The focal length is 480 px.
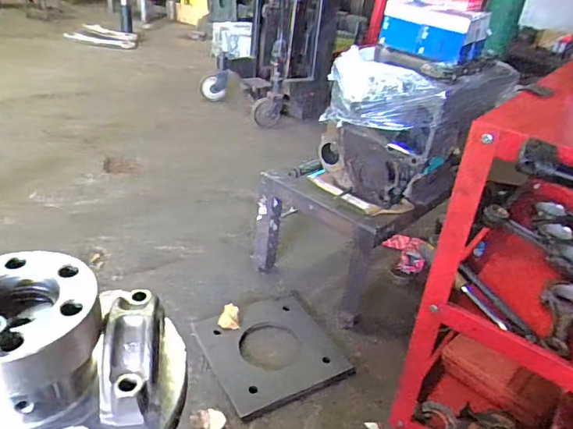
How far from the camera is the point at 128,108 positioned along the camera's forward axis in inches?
98.03

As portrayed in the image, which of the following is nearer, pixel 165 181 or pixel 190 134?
pixel 165 181

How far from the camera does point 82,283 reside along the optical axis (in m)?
0.256

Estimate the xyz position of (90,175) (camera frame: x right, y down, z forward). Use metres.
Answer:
(-0.738, -0.149, 1.821)

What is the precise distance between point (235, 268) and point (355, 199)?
0.459m

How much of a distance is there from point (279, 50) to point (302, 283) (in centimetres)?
142.2

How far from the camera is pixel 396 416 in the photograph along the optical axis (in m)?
0.975

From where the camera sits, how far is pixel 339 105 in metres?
1.087

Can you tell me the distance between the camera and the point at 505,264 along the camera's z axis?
103.1cm

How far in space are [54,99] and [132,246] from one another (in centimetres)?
143.9

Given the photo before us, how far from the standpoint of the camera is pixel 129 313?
0.865 feet

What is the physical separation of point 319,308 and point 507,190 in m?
0.563

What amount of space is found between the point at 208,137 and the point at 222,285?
94.7 cm

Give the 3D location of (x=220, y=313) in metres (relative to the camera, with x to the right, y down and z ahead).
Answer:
(-0.169, 0.255, 1.236)

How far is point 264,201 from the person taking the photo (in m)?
1.315

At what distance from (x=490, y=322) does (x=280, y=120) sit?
1622 mm

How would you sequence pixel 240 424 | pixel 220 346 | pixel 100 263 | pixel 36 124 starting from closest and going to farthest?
pixel 240 424 → pixel 220 346 → pixel 100 263 → pixel 36 124

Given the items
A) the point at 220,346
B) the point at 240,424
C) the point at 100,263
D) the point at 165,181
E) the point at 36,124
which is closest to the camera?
the point at 240,424

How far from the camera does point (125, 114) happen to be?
2418 millimetres

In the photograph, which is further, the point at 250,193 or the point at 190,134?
the point at 190,134

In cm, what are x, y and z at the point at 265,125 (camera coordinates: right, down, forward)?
(-10.2, -42.0, 228.9)

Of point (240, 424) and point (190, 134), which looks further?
point (190, 134)

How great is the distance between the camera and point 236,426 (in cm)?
100.9
